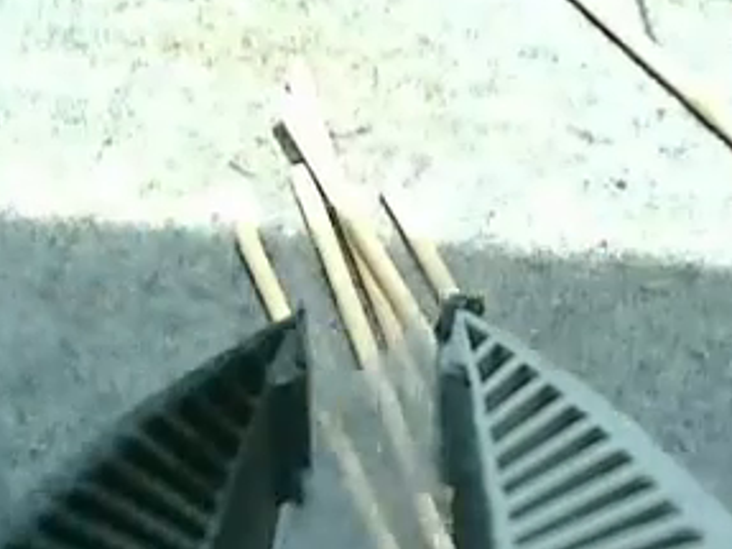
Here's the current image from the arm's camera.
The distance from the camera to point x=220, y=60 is 33.0 centimeters.
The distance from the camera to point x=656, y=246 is 32.2 centimeters.
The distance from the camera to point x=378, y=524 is 28.8 centimeters.
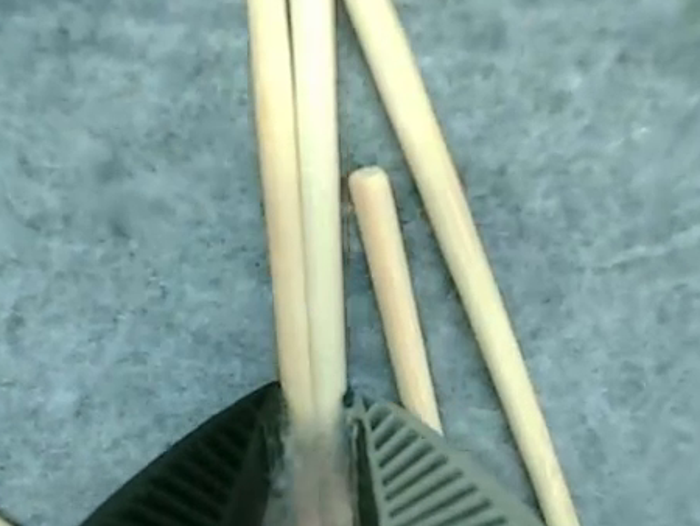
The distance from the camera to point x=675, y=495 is 13.1 centimeters.
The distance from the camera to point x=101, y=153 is 10.6 centimeters.
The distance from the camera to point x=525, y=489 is 13.1 centimeters.
